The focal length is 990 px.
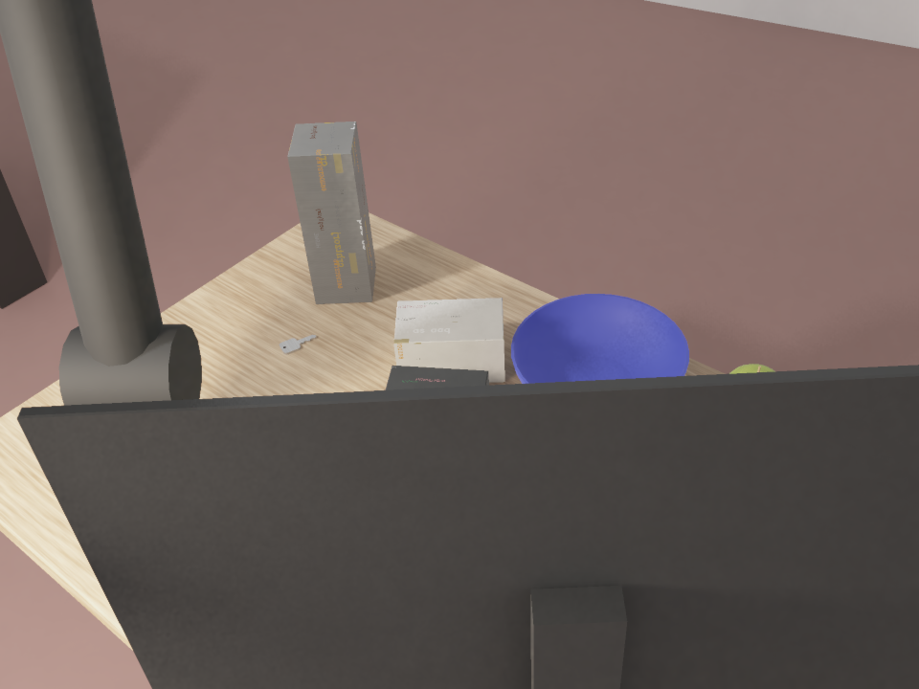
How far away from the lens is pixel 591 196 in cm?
255.1

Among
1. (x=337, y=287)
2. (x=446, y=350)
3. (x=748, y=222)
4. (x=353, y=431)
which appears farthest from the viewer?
(x=748, y=222)

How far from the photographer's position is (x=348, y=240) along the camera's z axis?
119.6 centimetres

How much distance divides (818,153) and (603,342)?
68.96 inches

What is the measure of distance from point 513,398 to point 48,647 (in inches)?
56.31

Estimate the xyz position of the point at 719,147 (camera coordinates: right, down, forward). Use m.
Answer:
(0.706, -0.534, 2.695)

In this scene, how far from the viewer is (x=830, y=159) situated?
103.31 inches

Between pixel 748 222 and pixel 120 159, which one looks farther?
pixel 748 222

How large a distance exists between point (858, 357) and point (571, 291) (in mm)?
627

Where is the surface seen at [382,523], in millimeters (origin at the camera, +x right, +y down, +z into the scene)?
(-43, 101, 560)

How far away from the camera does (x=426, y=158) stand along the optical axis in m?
2.732

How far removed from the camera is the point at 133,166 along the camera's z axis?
2779 mm

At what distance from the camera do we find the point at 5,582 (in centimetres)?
174.6

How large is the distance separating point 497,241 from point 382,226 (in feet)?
3.491

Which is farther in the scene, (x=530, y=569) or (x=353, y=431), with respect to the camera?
(x=530, y=569)

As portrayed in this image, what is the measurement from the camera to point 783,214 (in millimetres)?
2448

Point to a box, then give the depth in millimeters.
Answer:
(333, 211), 1167 millimeters

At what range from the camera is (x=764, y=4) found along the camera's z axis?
3.230 m
